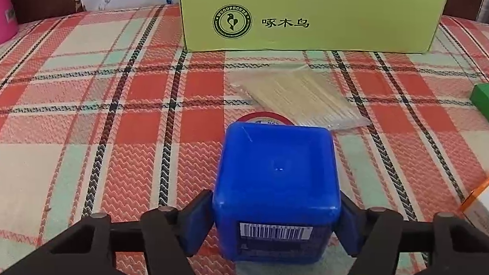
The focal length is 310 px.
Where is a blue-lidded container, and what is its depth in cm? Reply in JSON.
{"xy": [275, 201], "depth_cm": 11.6}
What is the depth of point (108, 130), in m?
0.213
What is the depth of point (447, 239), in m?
0.076
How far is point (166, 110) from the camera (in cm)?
23.5
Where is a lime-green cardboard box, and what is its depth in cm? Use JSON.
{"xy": [234, 8], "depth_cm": 26.7}
